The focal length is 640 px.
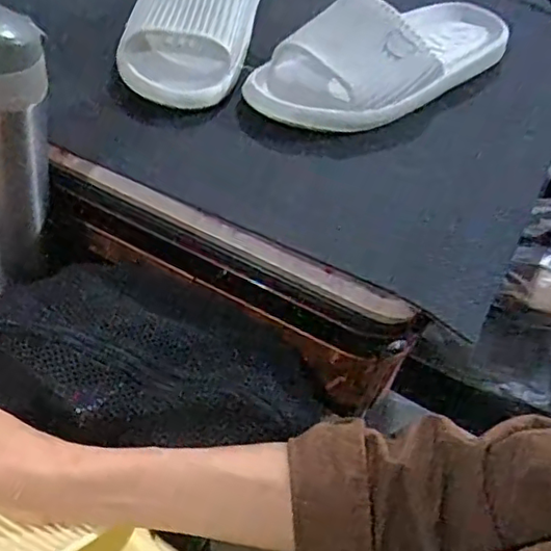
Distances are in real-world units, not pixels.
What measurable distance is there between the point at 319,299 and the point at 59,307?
8.32 inches

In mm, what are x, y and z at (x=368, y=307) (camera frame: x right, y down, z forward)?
(60, 22, 432)

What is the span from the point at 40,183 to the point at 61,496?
0.787 feet

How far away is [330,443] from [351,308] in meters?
0.100

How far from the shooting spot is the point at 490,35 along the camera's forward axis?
25.34 inches

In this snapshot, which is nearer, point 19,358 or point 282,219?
point 19,358

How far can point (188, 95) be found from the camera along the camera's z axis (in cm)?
51.5

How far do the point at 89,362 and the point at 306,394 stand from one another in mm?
178

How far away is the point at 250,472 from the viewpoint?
0.361 m

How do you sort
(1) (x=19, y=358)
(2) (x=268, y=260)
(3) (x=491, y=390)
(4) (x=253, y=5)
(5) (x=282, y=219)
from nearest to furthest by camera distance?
(2) (x=268, y=260) < (1) (x=19, y=358) < (4) (x=253, y=5) < (3) (x=491, y=390) < (5) (x=282, y=219)

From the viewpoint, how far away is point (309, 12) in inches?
25.35

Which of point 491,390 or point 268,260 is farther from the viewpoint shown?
point 491,390

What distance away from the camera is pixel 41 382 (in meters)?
0.501

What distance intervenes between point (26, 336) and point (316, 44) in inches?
13.02

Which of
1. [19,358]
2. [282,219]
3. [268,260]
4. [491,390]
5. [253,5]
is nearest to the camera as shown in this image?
[268,260]

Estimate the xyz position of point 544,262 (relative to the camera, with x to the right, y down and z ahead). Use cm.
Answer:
(26.3, -1.0, 67.4)

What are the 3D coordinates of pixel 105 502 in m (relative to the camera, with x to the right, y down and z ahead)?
(-0.094, 0.126, 0.335)

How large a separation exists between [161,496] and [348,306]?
0.583 feet

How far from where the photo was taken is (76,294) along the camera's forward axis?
49.8 cm

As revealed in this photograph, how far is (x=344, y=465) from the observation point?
365 millimetres

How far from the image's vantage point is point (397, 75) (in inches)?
20.93

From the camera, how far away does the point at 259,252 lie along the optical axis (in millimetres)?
448
